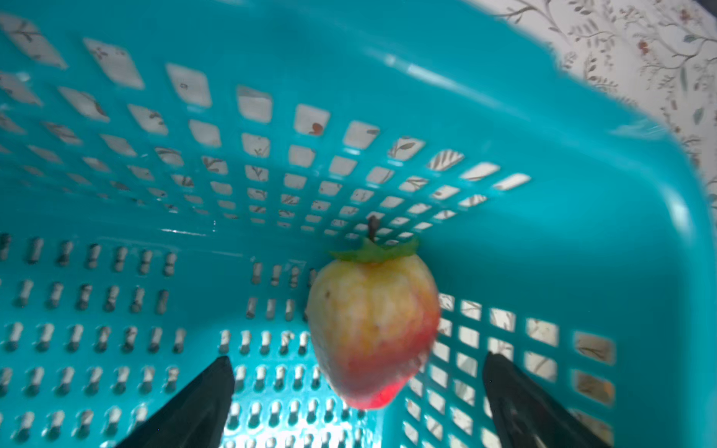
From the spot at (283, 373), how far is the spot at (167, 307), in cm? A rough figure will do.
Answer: 7 centimeters.
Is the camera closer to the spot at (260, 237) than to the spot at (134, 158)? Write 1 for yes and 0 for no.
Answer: 0
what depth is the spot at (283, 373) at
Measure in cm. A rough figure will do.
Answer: 14 centimeters.
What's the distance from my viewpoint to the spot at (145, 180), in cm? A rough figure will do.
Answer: 10 centimeters.
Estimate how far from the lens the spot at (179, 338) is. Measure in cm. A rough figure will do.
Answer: 12 centimeters.
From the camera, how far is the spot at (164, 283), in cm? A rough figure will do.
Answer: 12 centimeters.
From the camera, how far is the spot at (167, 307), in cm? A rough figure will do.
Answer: 12 centimeters.
